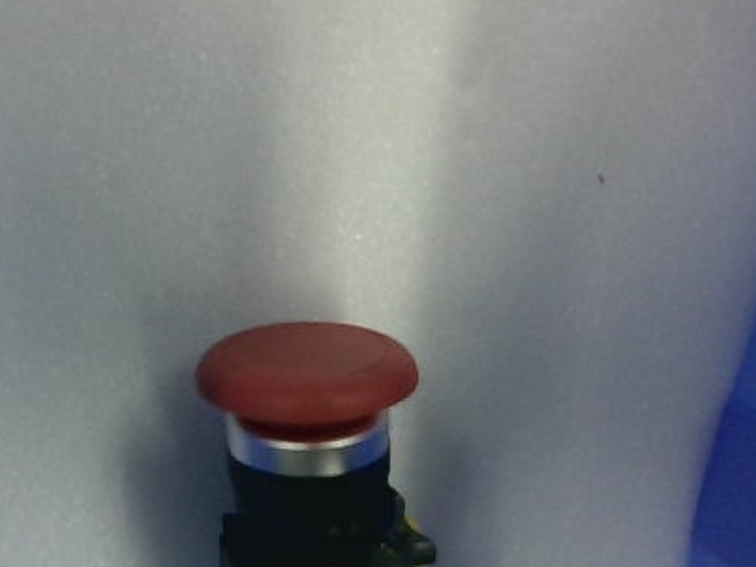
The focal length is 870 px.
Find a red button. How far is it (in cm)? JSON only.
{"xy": [295, 380], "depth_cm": 14.6}
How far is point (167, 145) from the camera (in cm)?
16.0
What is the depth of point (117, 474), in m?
0.177
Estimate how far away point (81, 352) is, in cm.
16.9
